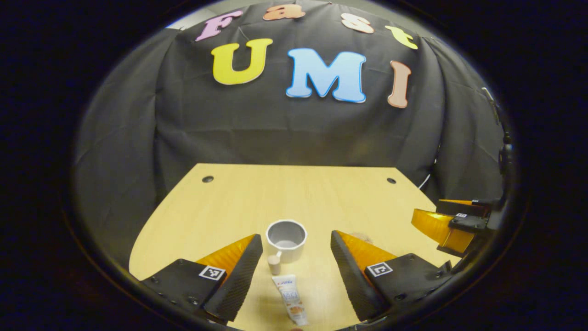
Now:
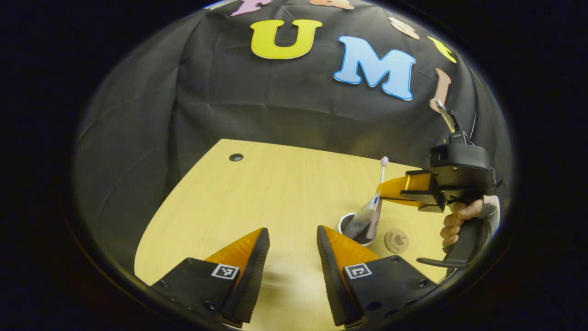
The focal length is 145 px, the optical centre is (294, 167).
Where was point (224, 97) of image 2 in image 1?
[196, 125]
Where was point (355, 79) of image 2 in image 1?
[306, 92]
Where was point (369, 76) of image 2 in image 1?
[319, 86]
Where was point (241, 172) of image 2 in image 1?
[212, 192]
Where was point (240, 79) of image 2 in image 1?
[206, 108]
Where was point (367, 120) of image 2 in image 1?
[324, 130]
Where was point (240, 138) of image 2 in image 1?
[213, 161]
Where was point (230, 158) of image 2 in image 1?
[203, 180]
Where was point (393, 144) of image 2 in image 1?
[355, 149]
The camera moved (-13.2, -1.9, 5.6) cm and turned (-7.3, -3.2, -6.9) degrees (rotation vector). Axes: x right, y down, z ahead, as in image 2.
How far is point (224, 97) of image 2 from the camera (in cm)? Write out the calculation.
In image 1: (196, 125)
Lens distortion: too large to triangulate
Depth ≈ 60.3 cm
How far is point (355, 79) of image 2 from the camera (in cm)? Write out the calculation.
In image 1: (306, 92)
Lens distortion: too large to triangulate
Depth ≈ 50.2 cm
